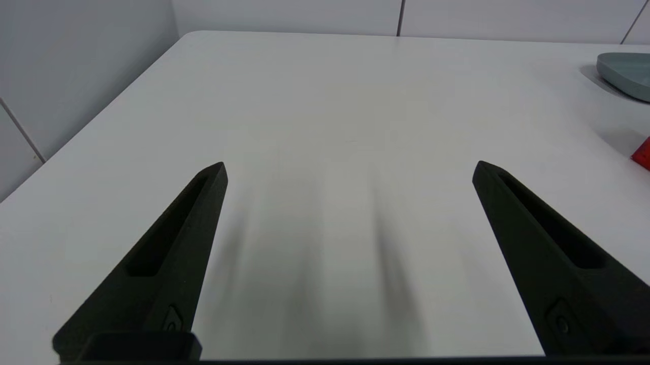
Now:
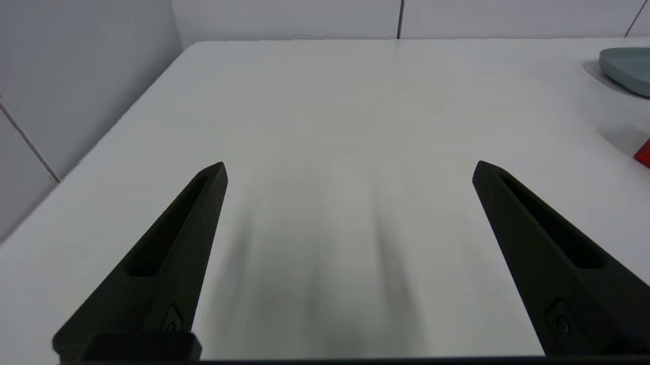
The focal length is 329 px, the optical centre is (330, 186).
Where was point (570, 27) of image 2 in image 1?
[568, 30]
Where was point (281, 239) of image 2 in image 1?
[276, 235]
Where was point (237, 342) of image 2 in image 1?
[228, 341]
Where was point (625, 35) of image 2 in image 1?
[621, 42]
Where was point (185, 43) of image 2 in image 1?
[181, 31]
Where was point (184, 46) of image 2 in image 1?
[180, 34]
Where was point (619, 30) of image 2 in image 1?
[616, 37]
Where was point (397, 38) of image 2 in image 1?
[397, 35]
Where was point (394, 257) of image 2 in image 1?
[392, 256]
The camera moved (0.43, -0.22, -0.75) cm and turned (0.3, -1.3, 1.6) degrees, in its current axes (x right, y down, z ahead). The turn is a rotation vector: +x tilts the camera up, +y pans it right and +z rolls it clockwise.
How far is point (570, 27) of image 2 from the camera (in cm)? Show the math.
Same point in image 1: (568, 30)
Lens distortion: small
Without the rotation = (568, 30) rotated by (-0.3, 1.3, -1.6) degrees = (574, 23)
Shift in x = 574 - 570 = 4 px, too small to triangulate
Depth ≈ 56.8 cm
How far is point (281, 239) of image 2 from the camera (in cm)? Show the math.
Same point in image 1: (276, 235)
Lens distortion: small
Without the rotation = (276, 235) rotated by (-0.3, 1.3, -1.6) degrees = (285, 238)
Shift in x = 285 - 281 = 4 px, too small to triangulate
Depth ≈ 25.0 cm
